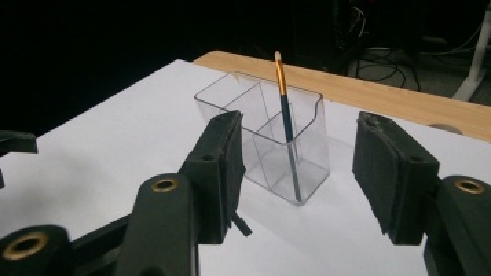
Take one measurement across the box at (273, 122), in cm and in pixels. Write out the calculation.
Real size: about 15.2 cm
Opposite edges: (238, 72), (318, 184)
Size in pixels = sqrt((318 - 238)^2 + (184 - 72)^2) = 138 px
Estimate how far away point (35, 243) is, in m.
0.056
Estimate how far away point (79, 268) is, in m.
0.061
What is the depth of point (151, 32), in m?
1.148
